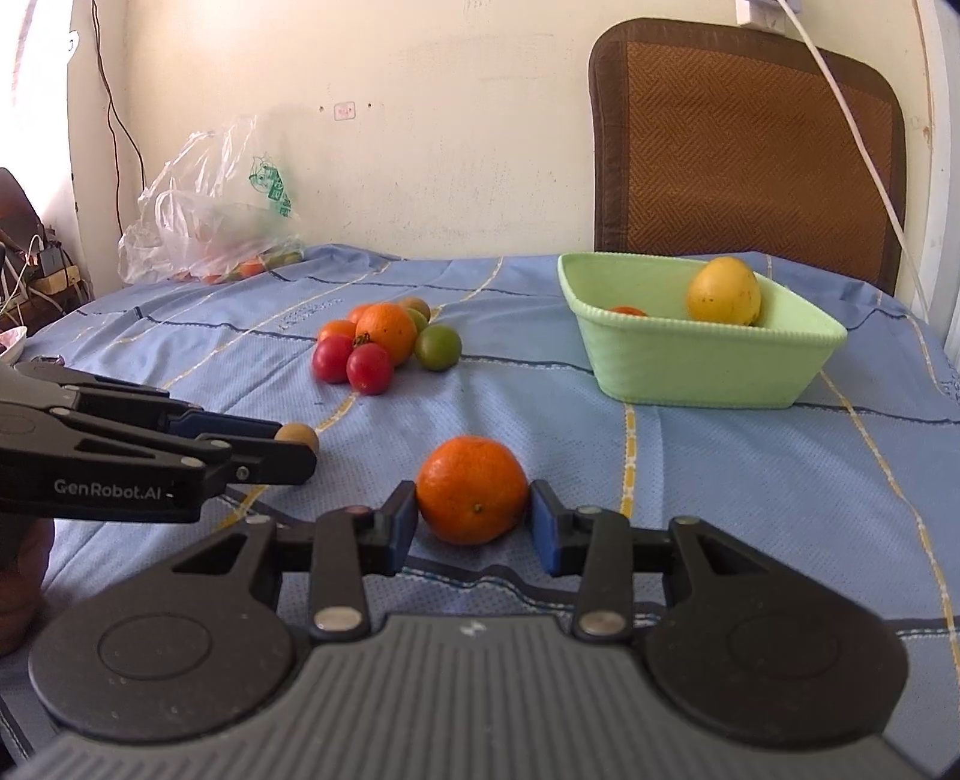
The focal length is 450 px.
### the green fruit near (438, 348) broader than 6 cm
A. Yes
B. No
B. No

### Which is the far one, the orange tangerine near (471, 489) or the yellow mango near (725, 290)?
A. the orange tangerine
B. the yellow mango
B. the yellow mango

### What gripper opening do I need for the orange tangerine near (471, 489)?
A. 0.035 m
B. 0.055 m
A. 0.035 m

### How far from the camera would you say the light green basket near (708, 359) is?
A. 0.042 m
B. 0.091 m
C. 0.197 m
C. 0.197 m

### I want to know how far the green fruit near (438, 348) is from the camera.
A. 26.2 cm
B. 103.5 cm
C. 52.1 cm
A. 26.2 cm

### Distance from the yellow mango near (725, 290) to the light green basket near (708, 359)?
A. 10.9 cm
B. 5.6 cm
A. 10.9 cm

